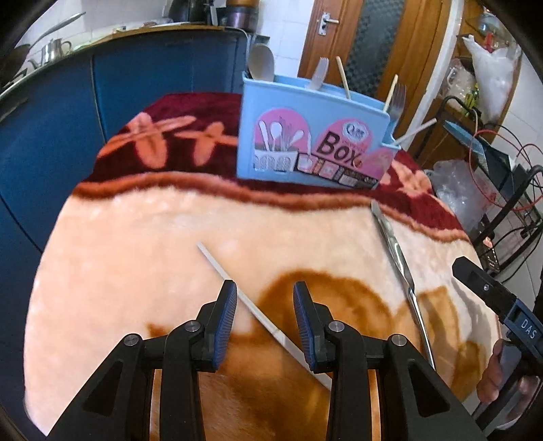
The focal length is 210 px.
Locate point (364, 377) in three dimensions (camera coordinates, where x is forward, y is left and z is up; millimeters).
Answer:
(50, -31, -46)

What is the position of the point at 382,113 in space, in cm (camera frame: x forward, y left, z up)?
(15.8, -11.3, 11.7)

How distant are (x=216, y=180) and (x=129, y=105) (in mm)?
614

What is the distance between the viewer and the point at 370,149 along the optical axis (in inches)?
7.69

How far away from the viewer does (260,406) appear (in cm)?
9.6

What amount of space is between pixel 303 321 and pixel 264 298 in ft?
0.191

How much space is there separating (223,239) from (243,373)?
0.102m

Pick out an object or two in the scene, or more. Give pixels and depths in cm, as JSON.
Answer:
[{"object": "white chopstick", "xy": [257, 313], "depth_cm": 13.4}, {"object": "light blue utensil box", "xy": [315, 142], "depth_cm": 18.7}]

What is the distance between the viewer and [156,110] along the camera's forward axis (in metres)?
0.307

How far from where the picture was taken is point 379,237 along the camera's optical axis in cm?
19.3

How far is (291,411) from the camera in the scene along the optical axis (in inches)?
3.72

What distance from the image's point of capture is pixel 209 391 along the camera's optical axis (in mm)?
97

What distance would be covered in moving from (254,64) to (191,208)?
0.511 ft

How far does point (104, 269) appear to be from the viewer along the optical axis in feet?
0.423

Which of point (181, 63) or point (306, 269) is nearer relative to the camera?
point (306, 269)

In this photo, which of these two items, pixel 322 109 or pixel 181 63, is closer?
pixel 322 109

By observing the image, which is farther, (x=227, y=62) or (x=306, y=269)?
(x=227, y=62)

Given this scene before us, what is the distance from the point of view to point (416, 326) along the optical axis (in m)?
0.137
